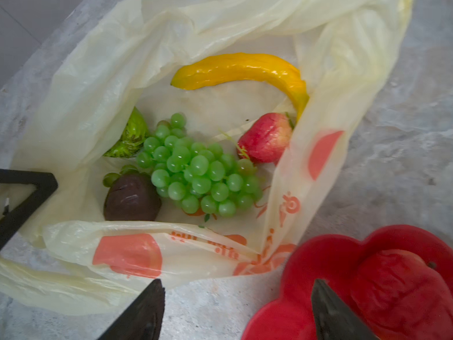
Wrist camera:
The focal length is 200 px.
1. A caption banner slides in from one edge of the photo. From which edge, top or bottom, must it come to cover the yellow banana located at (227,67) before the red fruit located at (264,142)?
top
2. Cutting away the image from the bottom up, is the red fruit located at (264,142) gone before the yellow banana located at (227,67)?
yes
